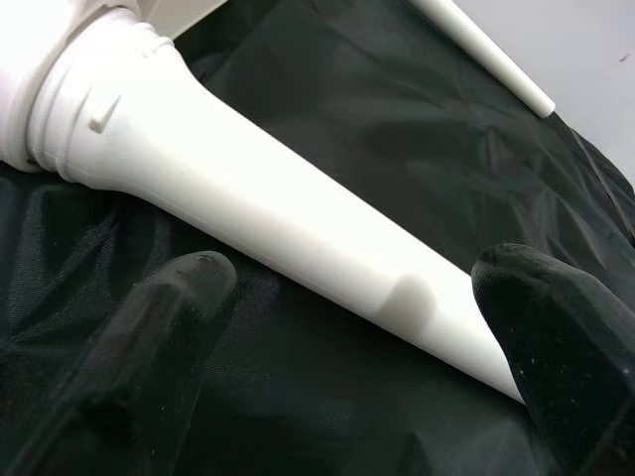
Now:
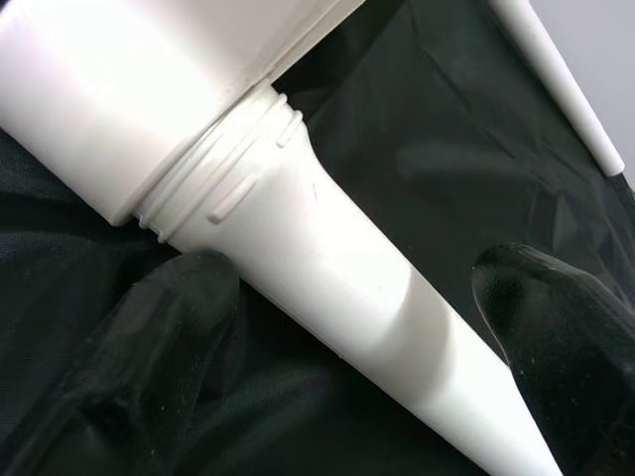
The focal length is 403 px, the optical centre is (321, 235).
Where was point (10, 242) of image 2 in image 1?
out of view
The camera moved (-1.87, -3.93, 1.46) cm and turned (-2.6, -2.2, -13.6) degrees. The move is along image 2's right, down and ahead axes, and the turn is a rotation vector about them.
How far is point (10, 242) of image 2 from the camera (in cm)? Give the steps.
In image 1: out of view, so can't triangulate
Estimated depth ≈ 8.3 cm
